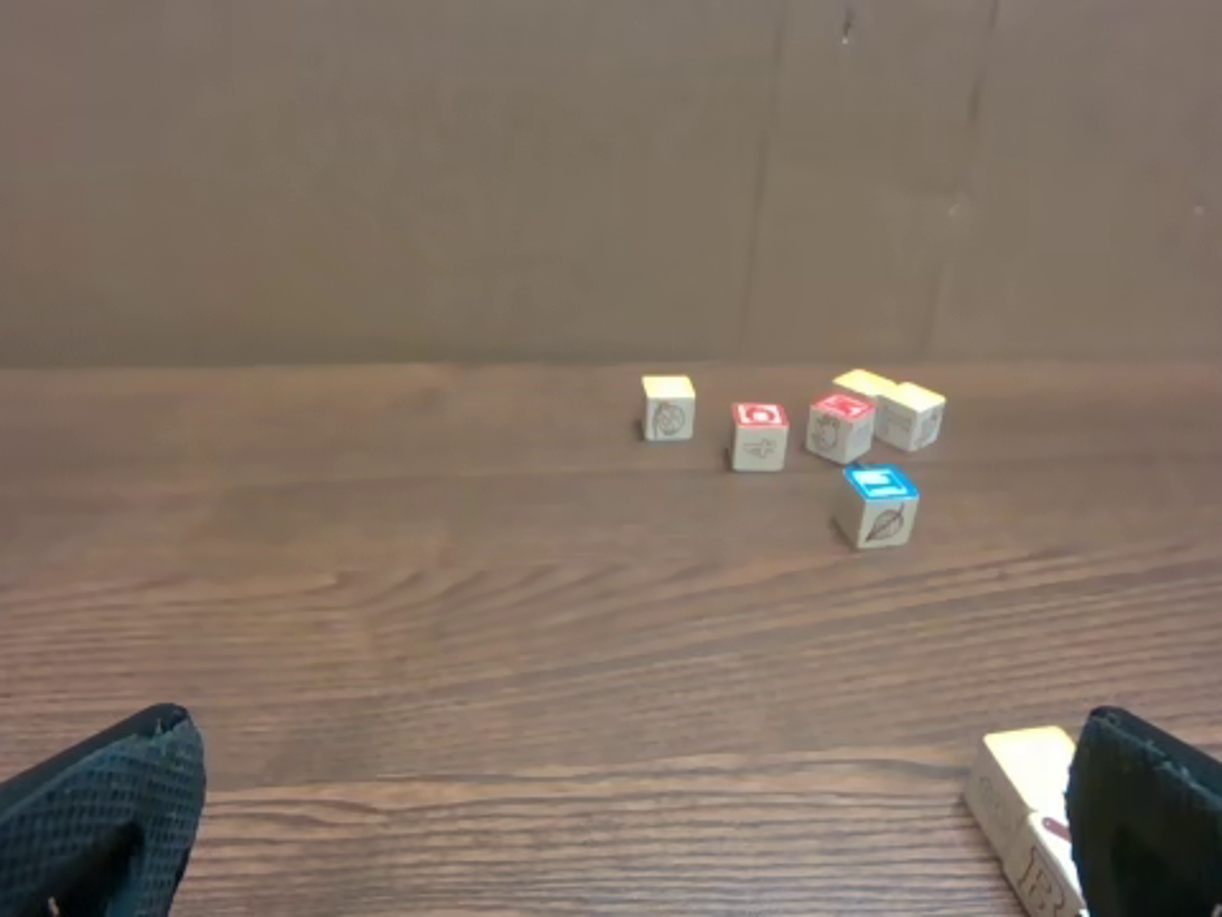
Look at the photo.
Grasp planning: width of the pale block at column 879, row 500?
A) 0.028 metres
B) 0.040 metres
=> B
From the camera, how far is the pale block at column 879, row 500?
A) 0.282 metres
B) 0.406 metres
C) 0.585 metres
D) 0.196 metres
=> B
